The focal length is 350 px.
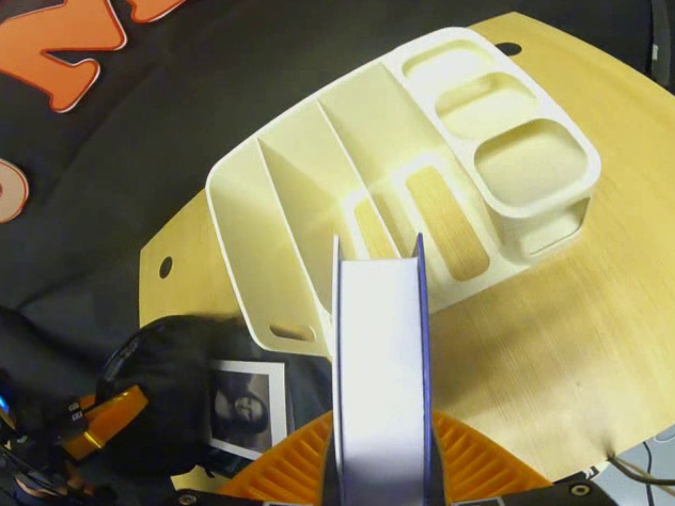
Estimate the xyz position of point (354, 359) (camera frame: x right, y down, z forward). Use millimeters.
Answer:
(6, 45, 123)

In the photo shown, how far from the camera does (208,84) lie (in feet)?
1.592

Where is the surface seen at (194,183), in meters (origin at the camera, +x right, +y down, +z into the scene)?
(-0.321, -0.181, 0.709)

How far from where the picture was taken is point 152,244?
2.690 feet

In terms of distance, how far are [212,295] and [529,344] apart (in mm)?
515

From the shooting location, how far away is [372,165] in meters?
0.423

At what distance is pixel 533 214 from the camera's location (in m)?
0.211

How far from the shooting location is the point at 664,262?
0.223 metres

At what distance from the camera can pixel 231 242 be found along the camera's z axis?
0.376 m

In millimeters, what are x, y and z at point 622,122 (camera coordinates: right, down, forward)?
(345, -198, 285)

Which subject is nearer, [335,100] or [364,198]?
[335,100]

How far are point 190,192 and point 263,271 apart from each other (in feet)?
1.494

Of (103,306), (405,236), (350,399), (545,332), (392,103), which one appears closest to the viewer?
(350,399)

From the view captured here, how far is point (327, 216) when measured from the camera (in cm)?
45.5

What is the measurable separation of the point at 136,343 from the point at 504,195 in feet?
1.505

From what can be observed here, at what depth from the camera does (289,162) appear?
15.29 inches

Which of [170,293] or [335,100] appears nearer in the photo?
[335,100]

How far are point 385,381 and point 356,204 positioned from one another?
0.387 metres

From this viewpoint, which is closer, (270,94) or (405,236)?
(405,236)

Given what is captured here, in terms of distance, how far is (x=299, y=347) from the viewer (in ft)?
1.236

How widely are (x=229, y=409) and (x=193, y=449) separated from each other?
3.75 inches

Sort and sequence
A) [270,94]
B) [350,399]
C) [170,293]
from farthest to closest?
[170,293], [270,94], [350,399]

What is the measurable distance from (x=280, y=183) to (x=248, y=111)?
0.319 meters
